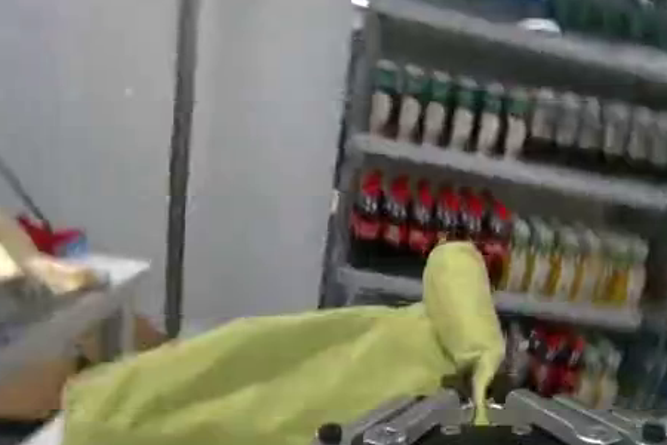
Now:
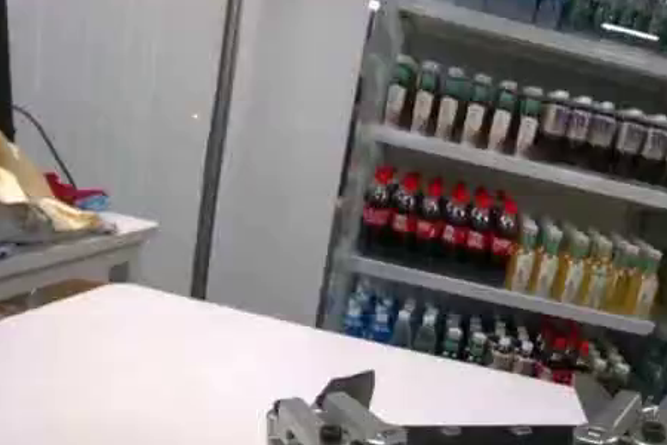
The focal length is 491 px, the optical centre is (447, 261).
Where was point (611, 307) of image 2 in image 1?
[601, 303]
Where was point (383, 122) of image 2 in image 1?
[368, 131]
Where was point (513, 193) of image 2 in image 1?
[500, 194]
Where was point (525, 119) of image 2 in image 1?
[513, 122]
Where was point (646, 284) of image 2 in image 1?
[634, 278]
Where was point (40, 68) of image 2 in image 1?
out of view
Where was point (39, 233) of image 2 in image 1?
[36, 305]
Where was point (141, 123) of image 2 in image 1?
[94, 131]
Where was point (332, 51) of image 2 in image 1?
[299, 46]
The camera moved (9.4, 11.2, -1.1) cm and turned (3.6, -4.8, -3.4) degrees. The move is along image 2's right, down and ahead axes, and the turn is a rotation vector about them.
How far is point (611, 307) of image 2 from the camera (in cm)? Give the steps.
In image 1: (601, 303)
Lens distortion: small
Without the rotation = (601, 303) rotated by (-3.6, 4.8, 3.4) degrees = (645, 347)
Shift in y = 347 − 307 = 40 px
Pixels from centre = 347 − 261 = 86 px
Depth = (focal length × move down − pixels from centre × move ahead) ÷ shift = (491 × 11.2 − 86 × (-1.1)) ÷ 40 = (5499.2 − (-94.6)) ÷ 40 = 5593.8 ÷ 40 = 139.8 cm
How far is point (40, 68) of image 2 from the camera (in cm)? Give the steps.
In image 1: out of view, so can't triangulate
Depth by eye ≈ 189.4 cm
